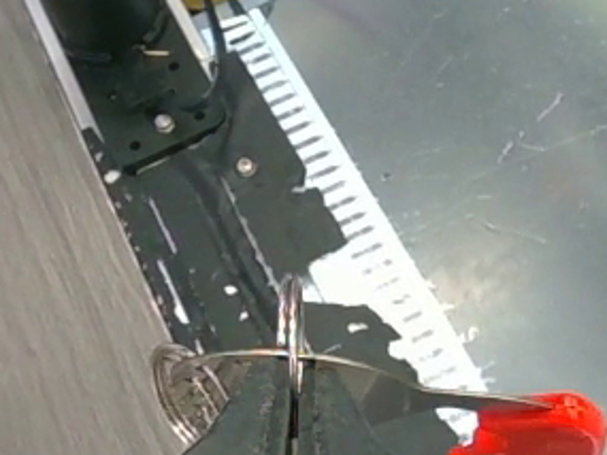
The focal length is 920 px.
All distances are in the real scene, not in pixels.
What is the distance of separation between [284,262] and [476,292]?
10.0 centimetres

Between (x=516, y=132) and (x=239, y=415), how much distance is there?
41.8 centimetres

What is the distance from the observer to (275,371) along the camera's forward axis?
13.8 cm

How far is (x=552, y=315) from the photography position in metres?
0.46

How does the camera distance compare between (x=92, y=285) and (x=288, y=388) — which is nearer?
(x=288, y=388)

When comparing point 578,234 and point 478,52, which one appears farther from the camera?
point 478,52

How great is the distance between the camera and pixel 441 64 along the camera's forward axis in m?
0.53

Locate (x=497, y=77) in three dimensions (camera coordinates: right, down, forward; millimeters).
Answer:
(110, -84, 525)

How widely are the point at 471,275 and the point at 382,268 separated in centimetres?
4.6

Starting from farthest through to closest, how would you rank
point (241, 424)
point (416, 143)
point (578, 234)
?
1. point (416, 143)
2. point (578, 234)
3. point (241, 424)

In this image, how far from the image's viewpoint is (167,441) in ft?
1.48

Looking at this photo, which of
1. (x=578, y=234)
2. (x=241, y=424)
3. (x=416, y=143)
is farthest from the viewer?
(x=416, y=143)

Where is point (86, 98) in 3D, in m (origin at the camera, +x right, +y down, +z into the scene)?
(-0.126, -0.075, 0.540)

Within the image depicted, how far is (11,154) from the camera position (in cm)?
53.8

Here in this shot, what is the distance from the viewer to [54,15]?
528mm

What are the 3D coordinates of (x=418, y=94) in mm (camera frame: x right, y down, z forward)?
(65, -75, 526)

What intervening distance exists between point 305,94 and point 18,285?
0.634 ft

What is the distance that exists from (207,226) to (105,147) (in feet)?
0.27

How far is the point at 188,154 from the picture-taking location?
1.716 ft

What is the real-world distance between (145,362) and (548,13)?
0.999 feet

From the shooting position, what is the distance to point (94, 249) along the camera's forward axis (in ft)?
1.65

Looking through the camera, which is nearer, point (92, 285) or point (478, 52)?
point (92, 285)

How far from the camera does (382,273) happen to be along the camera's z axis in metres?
0.48
